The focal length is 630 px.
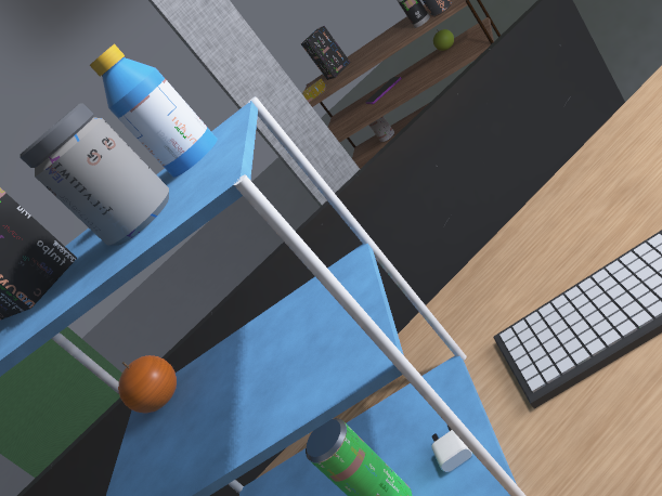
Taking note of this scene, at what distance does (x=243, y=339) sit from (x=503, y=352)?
12.56 inches

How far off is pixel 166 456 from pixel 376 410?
0.297m

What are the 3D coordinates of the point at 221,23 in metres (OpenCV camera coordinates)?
(-0.290, -0.596, 1.677)

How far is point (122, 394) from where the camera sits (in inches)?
29.06

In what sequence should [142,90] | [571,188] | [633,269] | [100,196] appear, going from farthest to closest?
[571,188] > [633,269] > [142,90] > [100,196]

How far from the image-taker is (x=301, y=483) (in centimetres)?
84.2

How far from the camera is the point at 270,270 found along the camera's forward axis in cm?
122.1

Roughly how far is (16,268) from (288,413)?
11.13 inches

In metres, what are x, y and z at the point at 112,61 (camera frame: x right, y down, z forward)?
(-0.196, -0.167, 0.567)

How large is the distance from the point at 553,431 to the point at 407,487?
170 millimetres

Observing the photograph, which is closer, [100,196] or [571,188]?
[100,196]

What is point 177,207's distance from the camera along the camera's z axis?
0.515m

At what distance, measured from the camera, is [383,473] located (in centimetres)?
67.5

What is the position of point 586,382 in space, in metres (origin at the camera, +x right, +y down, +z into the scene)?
(0.278, 0.147, 0.688)

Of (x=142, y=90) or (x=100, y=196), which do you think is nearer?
(x=100, y=196)

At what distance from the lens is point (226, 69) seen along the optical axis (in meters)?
1.707

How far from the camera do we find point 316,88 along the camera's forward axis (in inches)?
88.99

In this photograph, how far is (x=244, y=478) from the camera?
1.293m

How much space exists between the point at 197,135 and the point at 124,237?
128 mm

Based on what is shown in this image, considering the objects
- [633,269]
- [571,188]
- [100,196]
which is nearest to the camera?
[100,196]

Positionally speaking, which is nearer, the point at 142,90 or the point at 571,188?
the point at 142,90

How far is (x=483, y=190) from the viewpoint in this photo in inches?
53.91

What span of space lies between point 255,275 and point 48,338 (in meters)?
0.714
